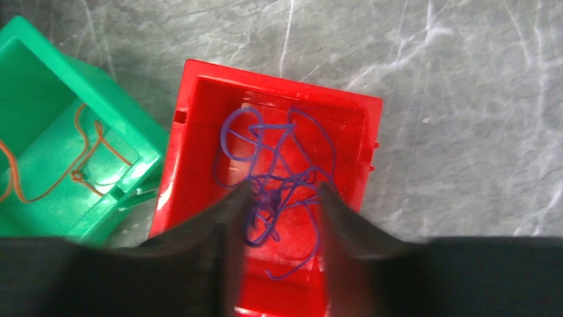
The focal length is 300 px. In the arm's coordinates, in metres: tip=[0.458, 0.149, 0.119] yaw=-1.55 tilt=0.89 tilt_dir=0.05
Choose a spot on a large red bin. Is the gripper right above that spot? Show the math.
Large red bin: at (219, 89)
Where the gripper would land: (293, 173)
Error right in the picture ≈ -0.046 m
Error up in the picture ≈ 0.058 m
Picture right, in the arm's axes = (cos(yaw), sin(yaw)) = (cos(-1.55), sin(-1.55)) = (0.021, -1.000)
Picture up, in the arm's axes = (-sin(yaw), cos(yaw)) = (1.000, 0.021)
Move = error right * picture right + error up * picture up = -0.046 * (0.021, -1.000) + 0.058 * (1.000, 0.021) = (0.057, 0.047) m
Goal = tip + move = (0.458, 0.149) + (0.057, 0.047) = (0.515, 0.196) m
Length of the move = sqrt(0.057^2 + 0.047^2) = 0.074 m
Lined up (within 0.02 m)? 0.074 >= 0.02, so no
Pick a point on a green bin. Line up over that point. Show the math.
Green bin: at (47, 82)
Where the gripper would land: (293, 173)
Error right in the picture ≈ -0.180 m
Error up in the picture ≈ 0.069 m
Picture right, in the arm's axes = (cos(yaw), sin(yaw)) = (cos(-1.55), sin(-1.55)) = (0.021, -1.000)
Picture up, in the arm's axes = (-sin(yaw), cos(yaw)) = (1.000, 0.021)
Move = error right * picture right + error up * picture up = -0.180 * (0.021, -1.000) + 0.069 * (1.000, 0.021) = (0.065, 0.181) m
Goal = tip + move = (0.458, 0.149) + (0.065, 0.181) = (0.523, 0.330) m
Length of the move = sqrt(0.065^2 + 0.181^2) = 0.192 m
Lined up before the move (within 0.02 m)? 0.192 >= 0.02, so no
